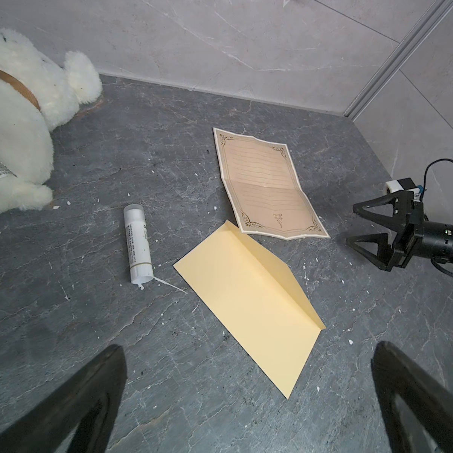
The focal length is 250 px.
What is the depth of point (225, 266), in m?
0.38
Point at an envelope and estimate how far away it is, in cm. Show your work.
Pixel: (246, 285)
Edges: (206, 238), (307, 356)
Size in the image = sqrt((307 - 206)^2 + (356 - 238)^2) = 155 px
Actual size: about 22.0 cm
Distance = focal length * actual size / size in the image = 250 * 22.0 / 155 = 35.5 cm
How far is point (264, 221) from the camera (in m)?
0.43
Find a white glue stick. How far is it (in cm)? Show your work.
Pixel: (135, 227)
Edges: (134, 204), (142, 283)
Size in the image = sqrt((142 - 134)^2 + (283 - 204)^2) = 79 px
Actual size: about 10.1 cm
Distance = focal length * actual size / size in the image = 250 * 10.1 / 79 = 32.0 cm
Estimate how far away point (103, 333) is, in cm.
27.6
